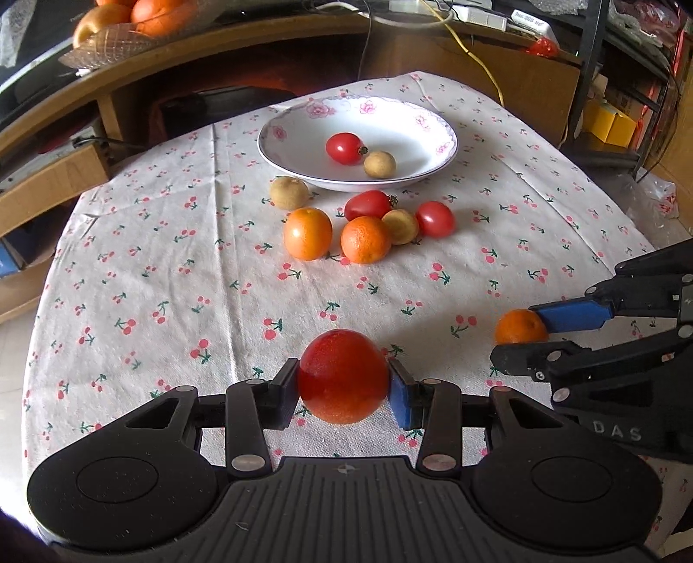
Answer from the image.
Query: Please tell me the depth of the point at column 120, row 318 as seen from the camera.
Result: 18.9 centimeters
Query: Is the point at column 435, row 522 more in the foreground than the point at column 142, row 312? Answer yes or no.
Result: yes
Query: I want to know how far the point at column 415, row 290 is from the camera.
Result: 20.4 centimeters
